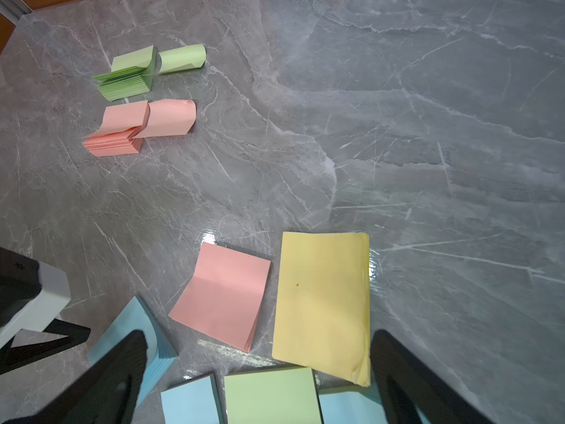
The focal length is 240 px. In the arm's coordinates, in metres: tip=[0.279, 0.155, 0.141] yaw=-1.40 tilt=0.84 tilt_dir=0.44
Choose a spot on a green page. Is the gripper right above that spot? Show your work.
Green page: pixel (269, 396)
Where the gripper would land: (298, 318)
Gap right in the picture ≈ -0.027 m
Gap up in the picture ≈ -0.056 m
Picture right, in the arm's axes = (cos(yaw), sin(yaw)) = (cos(-1.40), sin(-1.40)) = (0.170, -0.985)
Picture up, in the arm's axes = (-sin(yaw), cos(yaw)) = (0.985, 0.170)
Move = gap right · picture right + gap up · picture up = -0.027 · (0.170, -0.985) + (-0.056) · (0.985, 0.170) = (-0.060, 0.017) m
Target = tip + move = (0.279, 0.155) + (-0.060, 0.017) = (0.219, 0.172) m
Length of the move = √((-0.060)² + 0.017²) = 0.062 m
Lined up (within 0.02 m)? 0.062 ≥ 0.02, so no
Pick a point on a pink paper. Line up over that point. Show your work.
Pink paper: pixel (217, 305)
Where the gripper would land: (298, 318)
Gap right in the picture ≈ -0.075 m
Gap up in the picture ≈ 0.008 m
Picture right, in the arm's axes = (cos(yaw), sin(yaw)) = (cos(-1.40), sin(-1.40)) = (0.170, -0.985)
Picture up, in the arm's axes = (-sin(yaw), cos(yaw)) = (0.985, 0.170)
Move = gap right · picture right + gap up · picture up = -0.075 · (0.170, -0.985) + 0.008 · (0.985, 0.170) = (-0.005, 0.075) m
Target = tip + move = (0.279, 0.155) + (-0.005, 0.075) = (0.274, 0.230) m
Length of the move = √((-0.005)² + 0.075²) = 0.075 m
Lined up already (within 0.02 m)? 0.075 ≥ 0.02, so no
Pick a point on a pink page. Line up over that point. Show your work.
Pink page: pixel (125, 117)
Where the gripper would land: (298, 318)
Gap right in the picture ≈ -0.238 m
Gap up in the picture ≈ 0.242 m
Picture right, in the arm's axes = (cos(yaw), sin(yaw)) = (cos(-1.40), sin(-1.40)) = (0.170, -0.985)
Picture up, in the arm's axes = (-sin(yaw), cos(yaw)) = (0.985, 0.170)
Move = gap right · picture right + gap up · picture up = -0.238 · (0.170, -0.985) + 0.242 · (0.985, 0.170) = (0.198, 0.276) m
Target = tip + move = (0.279, 0.155) + (0.198, 0.276) = (0.477, 0.431) m
Length of the move = √(0.198² + 0.276²) = 0.340 m
Lined up already (within 0.02 m)? 0.340 ≥ 0.02, so no
